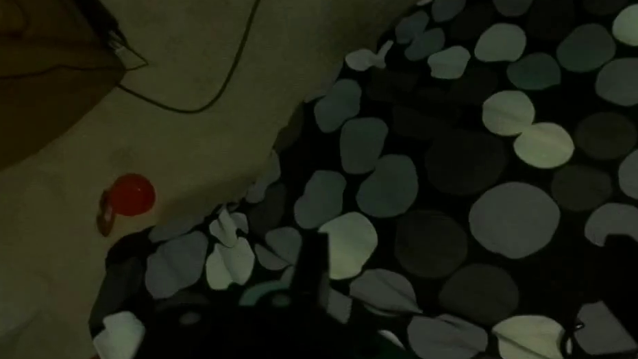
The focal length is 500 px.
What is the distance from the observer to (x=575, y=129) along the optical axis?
47.8cm

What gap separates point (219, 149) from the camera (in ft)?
4.616

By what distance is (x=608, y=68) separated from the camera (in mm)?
477

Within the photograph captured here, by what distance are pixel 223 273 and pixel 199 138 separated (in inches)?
31.10

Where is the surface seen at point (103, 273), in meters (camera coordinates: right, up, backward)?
(-0.651, -0.288, -1.588)

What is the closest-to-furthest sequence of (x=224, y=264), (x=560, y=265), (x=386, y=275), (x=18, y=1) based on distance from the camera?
(x=560, y=265) → (x=386, y=275) → (x=224, y=264) → (x=18, y=1)

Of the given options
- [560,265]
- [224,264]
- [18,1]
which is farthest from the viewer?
[18,1]

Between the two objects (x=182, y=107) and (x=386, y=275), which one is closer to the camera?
(x=386, y=275)

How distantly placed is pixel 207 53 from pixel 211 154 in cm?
26.7

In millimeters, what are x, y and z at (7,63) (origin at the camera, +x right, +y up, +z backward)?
(-575, 215, -1008)

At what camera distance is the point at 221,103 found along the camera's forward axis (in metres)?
1.379

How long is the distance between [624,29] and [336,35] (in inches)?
33.91

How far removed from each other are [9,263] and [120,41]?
0.820 m

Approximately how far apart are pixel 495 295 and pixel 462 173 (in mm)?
134

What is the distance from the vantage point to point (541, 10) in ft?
1.753

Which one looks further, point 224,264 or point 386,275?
point 224,264

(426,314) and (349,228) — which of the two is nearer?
(426,314)

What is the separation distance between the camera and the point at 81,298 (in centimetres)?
163.3

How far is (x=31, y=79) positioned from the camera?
106.1cm

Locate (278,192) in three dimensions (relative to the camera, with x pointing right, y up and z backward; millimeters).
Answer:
(-56, -19, -717)

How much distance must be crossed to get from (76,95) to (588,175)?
47.64 inches

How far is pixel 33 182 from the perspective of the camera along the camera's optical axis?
158.7cm

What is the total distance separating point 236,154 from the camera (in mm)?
1397
